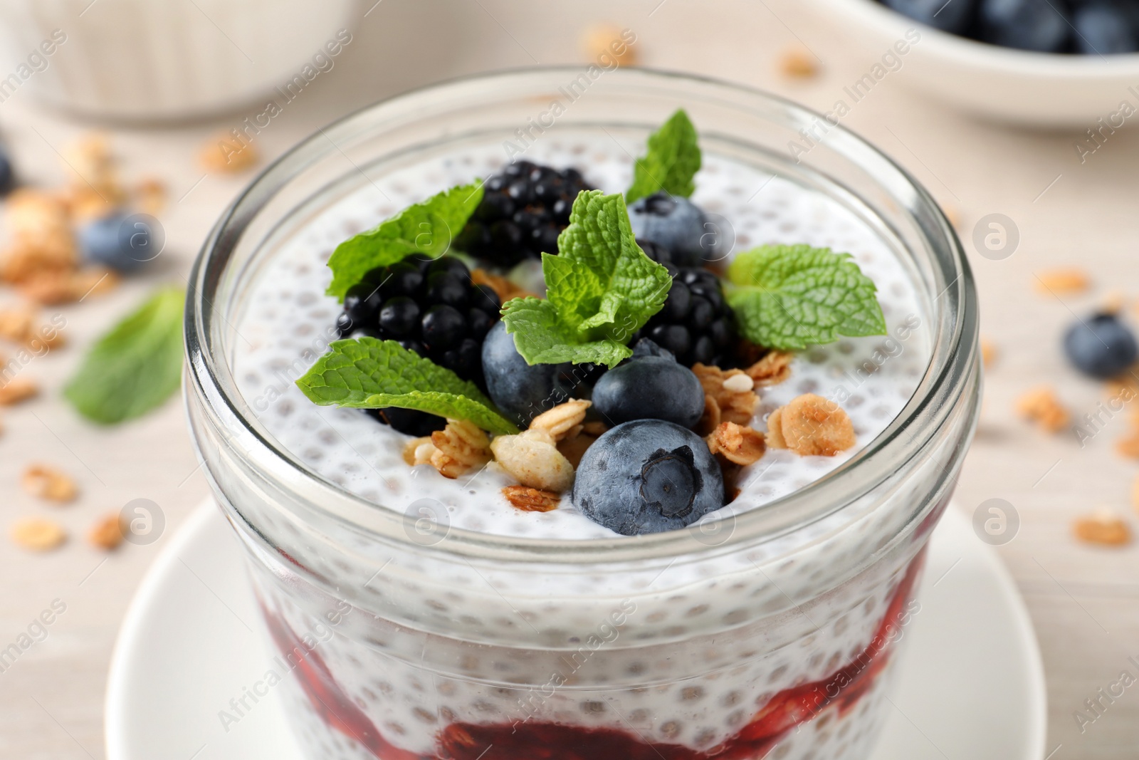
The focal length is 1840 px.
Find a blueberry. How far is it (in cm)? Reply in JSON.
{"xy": [647, 479], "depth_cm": 19.2}
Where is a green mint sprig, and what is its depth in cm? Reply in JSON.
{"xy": [396, 383], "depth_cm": 20.6}
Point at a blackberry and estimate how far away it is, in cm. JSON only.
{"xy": [423, 323], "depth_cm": 21.1}
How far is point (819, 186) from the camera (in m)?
0.242
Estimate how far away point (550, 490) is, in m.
0.201
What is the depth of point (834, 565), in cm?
19.6
